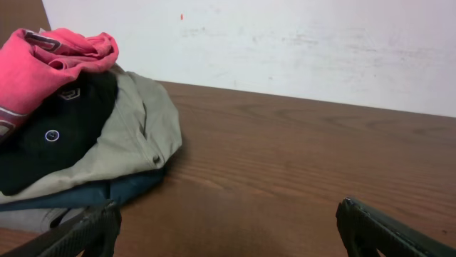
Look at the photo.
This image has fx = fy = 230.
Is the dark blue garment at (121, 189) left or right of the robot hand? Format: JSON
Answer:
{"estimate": "left"}
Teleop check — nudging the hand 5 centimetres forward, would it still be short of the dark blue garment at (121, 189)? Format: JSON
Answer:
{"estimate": true}
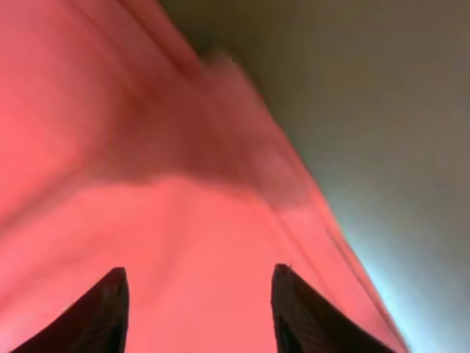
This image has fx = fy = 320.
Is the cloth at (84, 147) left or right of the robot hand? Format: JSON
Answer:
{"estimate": "left"}
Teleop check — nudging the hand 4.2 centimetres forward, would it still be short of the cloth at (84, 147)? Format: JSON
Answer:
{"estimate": true}
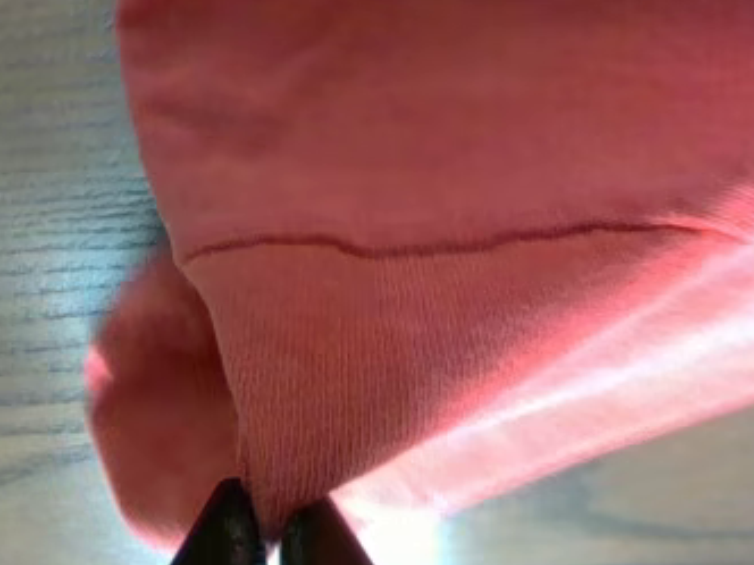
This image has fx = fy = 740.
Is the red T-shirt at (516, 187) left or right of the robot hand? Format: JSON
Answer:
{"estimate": "right"}
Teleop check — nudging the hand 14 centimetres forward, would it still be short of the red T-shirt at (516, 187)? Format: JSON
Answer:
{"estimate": false}
